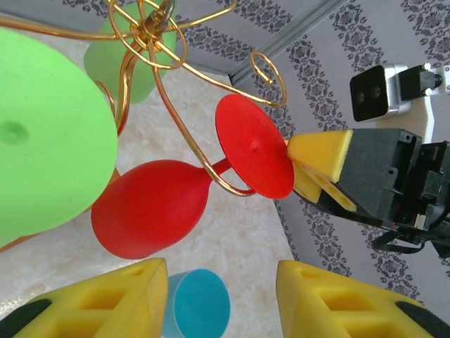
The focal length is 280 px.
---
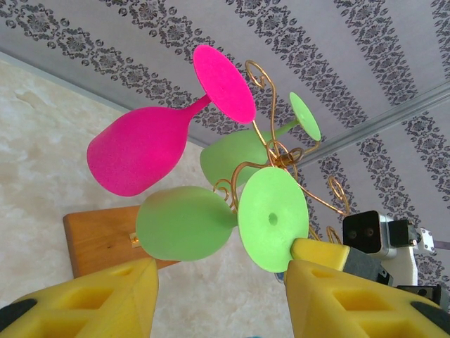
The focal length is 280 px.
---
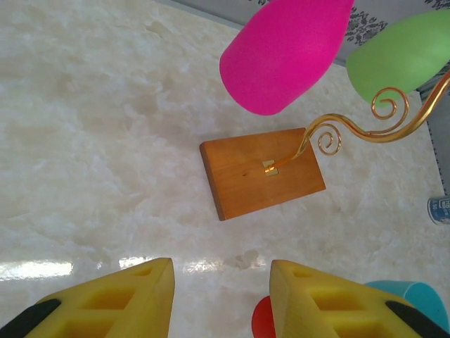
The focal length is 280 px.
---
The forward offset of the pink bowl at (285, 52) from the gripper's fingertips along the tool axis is 6.2 in.
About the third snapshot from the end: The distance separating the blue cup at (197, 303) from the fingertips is 11.4 in.
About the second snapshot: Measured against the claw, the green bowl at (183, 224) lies left.
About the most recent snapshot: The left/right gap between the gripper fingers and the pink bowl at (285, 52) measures 1.8 in to the right.
